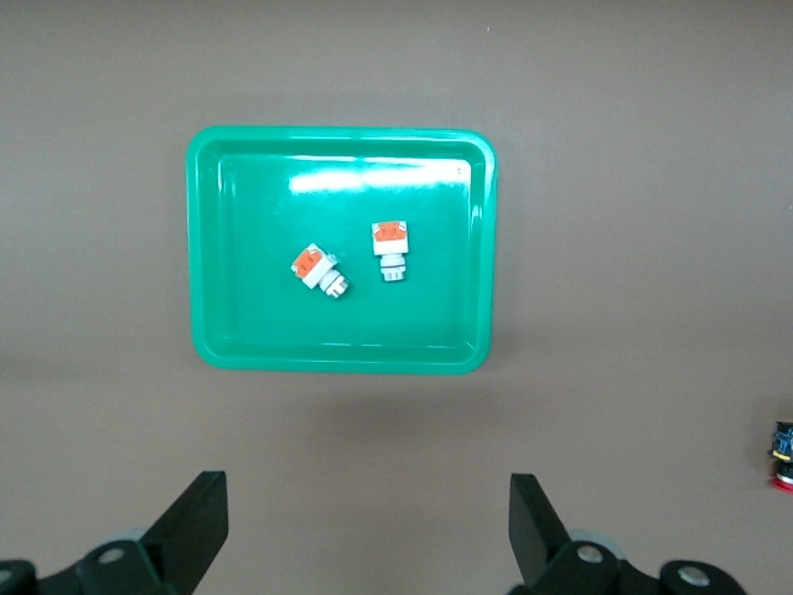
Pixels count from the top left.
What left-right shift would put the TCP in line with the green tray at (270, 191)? left by 13.7cm
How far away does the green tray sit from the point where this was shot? 54.1cm
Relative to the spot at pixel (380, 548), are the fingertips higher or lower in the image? higher
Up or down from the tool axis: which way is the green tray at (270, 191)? up
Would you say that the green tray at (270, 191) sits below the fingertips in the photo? no
